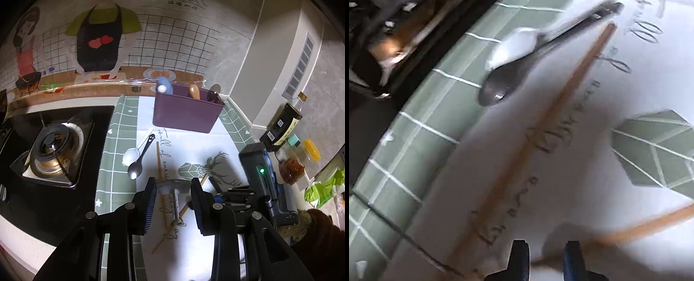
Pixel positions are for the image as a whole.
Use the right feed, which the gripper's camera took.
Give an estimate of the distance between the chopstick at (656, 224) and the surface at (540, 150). roughly 78 mm
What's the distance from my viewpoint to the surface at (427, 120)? roughly 224 mm
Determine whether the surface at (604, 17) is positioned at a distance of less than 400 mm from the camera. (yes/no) yes
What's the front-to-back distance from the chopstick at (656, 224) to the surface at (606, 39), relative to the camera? roughly 76 mm
